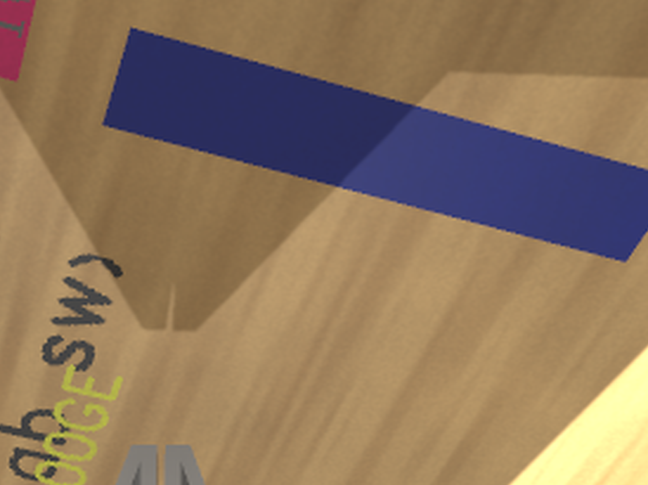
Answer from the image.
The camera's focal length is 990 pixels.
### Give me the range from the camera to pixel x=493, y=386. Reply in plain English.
It's roughly 16 cm from the lens.

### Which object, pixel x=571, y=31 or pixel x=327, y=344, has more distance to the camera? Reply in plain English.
Farther: pixel x=327, y=344

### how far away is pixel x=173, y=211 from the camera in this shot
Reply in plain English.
Around 13 cm.

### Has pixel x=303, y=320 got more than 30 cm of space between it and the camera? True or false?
False.

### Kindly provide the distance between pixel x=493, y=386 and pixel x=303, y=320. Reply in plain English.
Around 3 cm, point to point.

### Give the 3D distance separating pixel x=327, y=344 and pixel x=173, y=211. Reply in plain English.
I'd say 3 cm.

